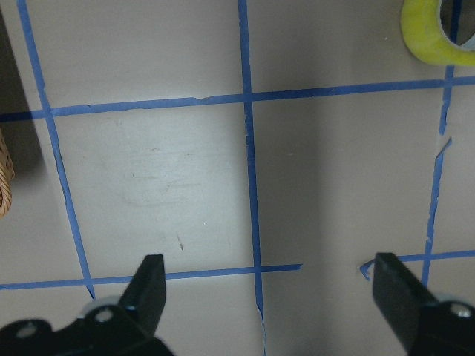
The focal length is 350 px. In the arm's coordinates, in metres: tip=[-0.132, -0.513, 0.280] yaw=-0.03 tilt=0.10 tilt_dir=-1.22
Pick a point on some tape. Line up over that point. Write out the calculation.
Tape: pixel (427, 38)
Going straight down, the gripper lands at: (249, 140)
Gap right in the image: about 0.183 m
Gap up in the image: about 0.114 m
Image right, in the arm's axes = (cos(yaw), sin(yaw)) = (cos(-0.03), sin(-0.03)) = (1.000, -0.030)
Image up, in the arm's axes = (-sin(yaw), cos(yaw)) = (0.030, 1.000)
Move = gap right * image right + gap up * image up = 0.183 * (1.000, -0.030) + 0.114 * (0.030, 1.000) = (0.186, 0.109) m
Target = tip + move = (-0.132, -0.513) + (0.186, 0.109) = (0.054, -0.404) m
Distance to move = sqrt(0.186^2 + 0.109^2) = 0.216 m
Lined up before the move (within 0.02 m)? 0.216 >= 0.02, so no
